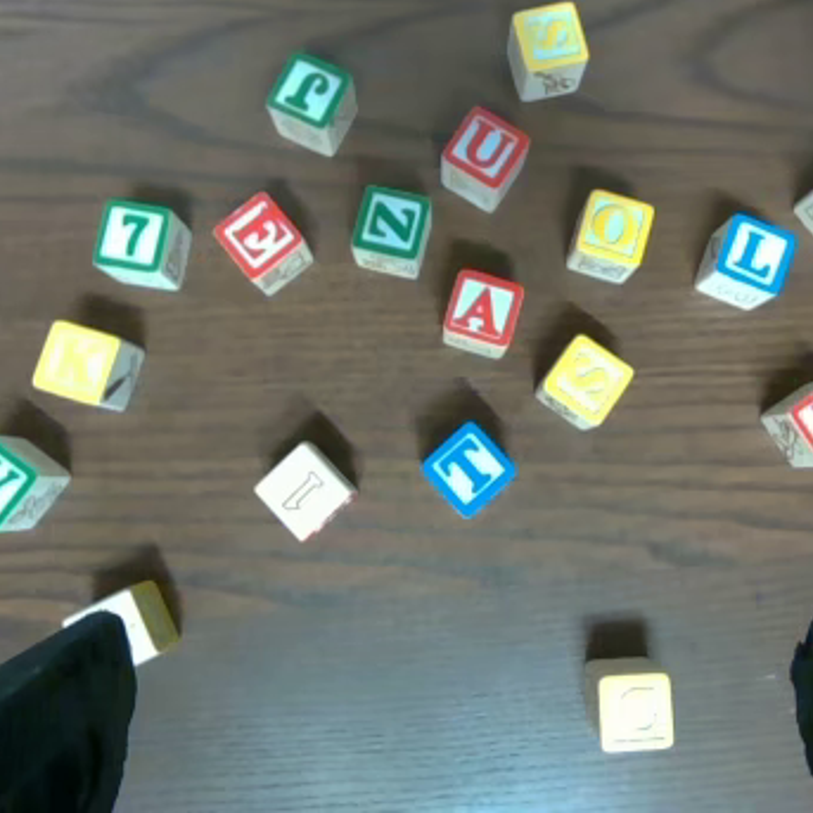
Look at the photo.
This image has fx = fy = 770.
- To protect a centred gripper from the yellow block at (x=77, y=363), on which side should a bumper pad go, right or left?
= left
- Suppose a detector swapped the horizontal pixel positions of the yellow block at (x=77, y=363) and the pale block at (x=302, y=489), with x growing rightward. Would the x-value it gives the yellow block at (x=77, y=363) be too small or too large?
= too large
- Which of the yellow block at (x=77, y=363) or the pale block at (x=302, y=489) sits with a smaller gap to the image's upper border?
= the yellow block
